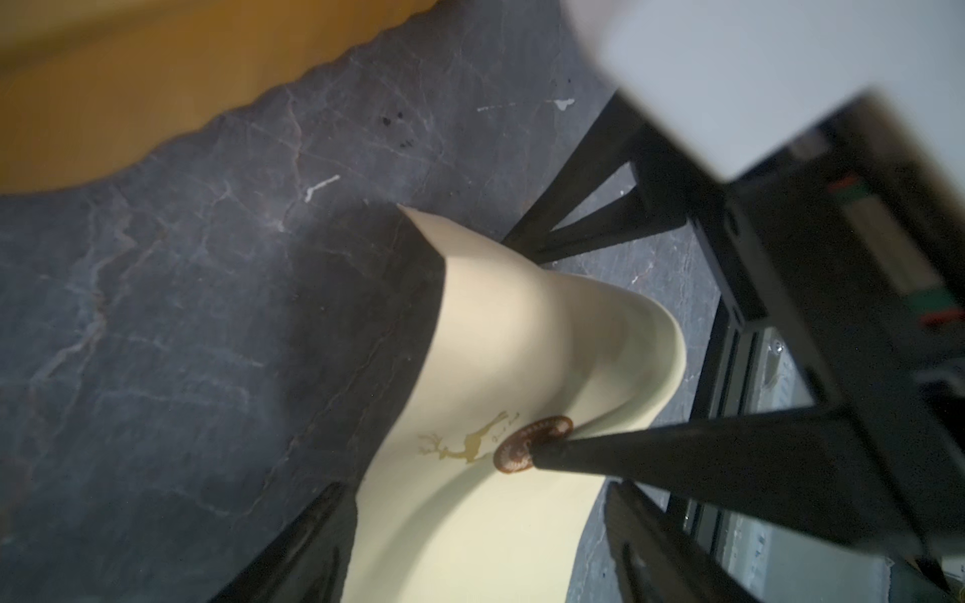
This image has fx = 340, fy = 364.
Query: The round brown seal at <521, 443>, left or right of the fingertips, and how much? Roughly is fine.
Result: 16 millimetres to the right
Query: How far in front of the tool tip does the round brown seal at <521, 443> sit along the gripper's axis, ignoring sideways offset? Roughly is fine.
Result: 27 millimetres
